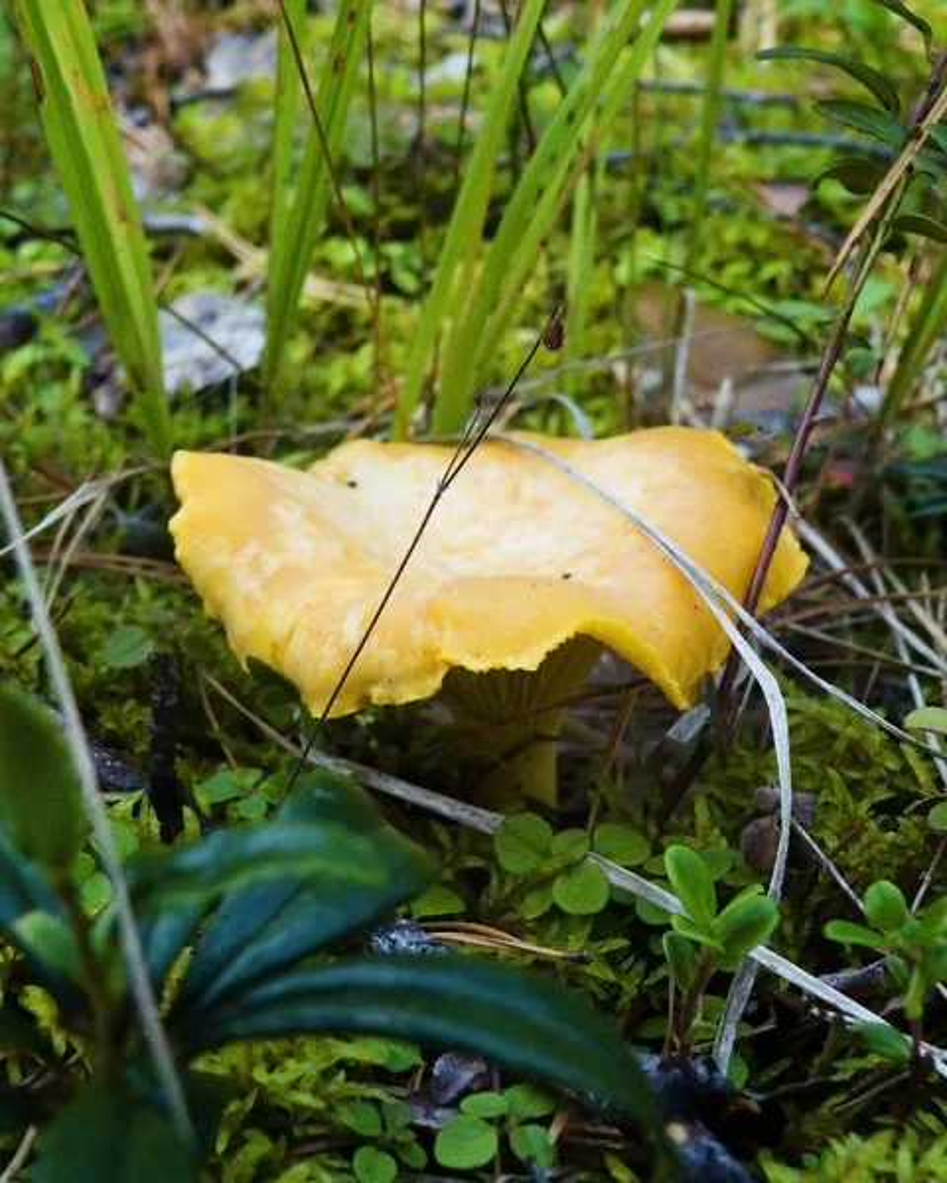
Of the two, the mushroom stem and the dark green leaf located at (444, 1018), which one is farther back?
the mushroom stem
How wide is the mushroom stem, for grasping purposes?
15 mm
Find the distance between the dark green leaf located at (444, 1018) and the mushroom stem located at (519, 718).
72 mm
